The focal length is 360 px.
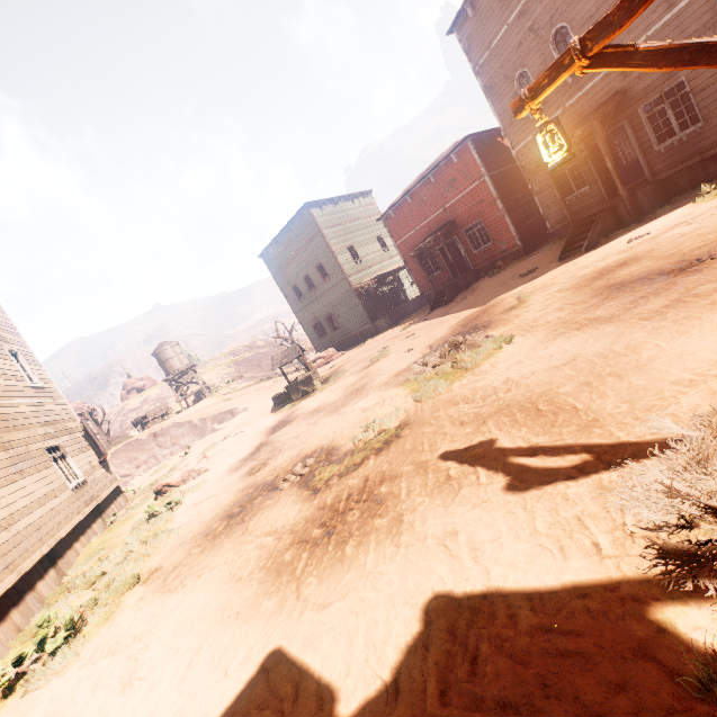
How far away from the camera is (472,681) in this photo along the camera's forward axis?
2.02 metres

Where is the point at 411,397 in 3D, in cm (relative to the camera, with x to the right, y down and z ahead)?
(112, 83, 761)

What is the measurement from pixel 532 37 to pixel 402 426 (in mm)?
16403

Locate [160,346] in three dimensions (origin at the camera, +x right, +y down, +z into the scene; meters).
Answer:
(-18.80, -1.19, 34.22)

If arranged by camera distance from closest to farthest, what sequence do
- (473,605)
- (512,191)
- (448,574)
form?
(473,605)
(448,574)
(512,191)

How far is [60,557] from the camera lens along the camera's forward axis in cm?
908

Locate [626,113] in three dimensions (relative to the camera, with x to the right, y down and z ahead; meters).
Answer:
(9.24, -8.47, 12.43)

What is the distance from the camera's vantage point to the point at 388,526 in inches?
151

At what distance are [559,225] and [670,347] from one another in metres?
15.2

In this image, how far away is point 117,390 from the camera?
72.7 meters

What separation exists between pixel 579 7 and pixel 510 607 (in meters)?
17.7

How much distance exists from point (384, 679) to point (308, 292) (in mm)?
30015

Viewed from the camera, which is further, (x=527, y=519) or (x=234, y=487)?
(x=234, y=487)

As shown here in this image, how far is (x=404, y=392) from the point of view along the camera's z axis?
8.22m

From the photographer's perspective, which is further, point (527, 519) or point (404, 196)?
point (404, 196)

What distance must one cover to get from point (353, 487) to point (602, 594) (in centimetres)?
344

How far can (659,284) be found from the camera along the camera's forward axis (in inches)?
244

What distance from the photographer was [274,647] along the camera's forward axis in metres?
3.06

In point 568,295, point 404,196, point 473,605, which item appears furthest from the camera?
point 404,196

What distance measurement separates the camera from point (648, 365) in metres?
4.04

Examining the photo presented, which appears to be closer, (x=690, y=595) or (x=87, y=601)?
(x=690, y=595)

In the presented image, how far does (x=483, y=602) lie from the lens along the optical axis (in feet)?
7.99

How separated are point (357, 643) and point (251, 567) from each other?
93.4 inches
